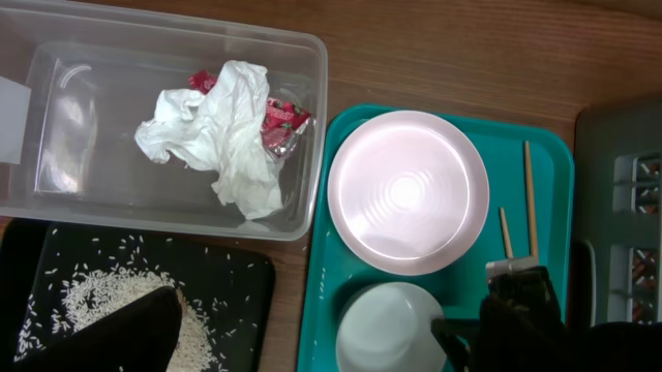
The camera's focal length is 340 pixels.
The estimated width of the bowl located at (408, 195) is 19 centimeters.
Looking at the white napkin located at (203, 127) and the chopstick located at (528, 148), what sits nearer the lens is the white napkin.
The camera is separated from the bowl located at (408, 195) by 40 centimeters.
